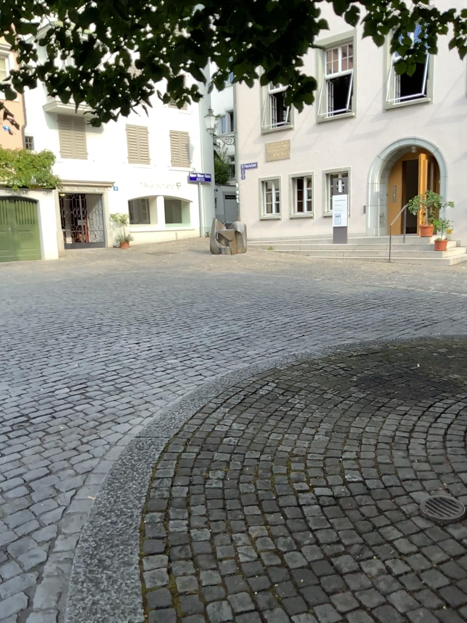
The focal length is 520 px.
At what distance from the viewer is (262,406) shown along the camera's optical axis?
3.82 meters

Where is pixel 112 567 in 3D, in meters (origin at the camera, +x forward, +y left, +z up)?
(2.07, 0.49, -1.03)

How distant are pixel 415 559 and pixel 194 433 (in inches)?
63.5

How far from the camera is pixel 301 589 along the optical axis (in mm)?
1958

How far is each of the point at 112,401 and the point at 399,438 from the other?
89.2 inches

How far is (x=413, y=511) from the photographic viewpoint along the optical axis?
244 cm

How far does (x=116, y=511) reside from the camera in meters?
2.45

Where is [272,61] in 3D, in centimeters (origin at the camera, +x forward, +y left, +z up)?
(373, -27, 180)

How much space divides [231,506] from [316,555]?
52 centimetres

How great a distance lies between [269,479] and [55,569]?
3.69 ft

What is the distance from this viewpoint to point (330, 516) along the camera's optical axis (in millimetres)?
2430

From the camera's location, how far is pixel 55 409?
13.5 ft

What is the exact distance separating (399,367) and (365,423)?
141 centimetres

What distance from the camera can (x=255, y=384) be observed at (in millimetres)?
4320

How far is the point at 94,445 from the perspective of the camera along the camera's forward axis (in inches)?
134

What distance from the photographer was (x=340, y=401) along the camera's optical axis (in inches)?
153

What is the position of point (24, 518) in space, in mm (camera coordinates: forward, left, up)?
(2619, 1069, -1061)
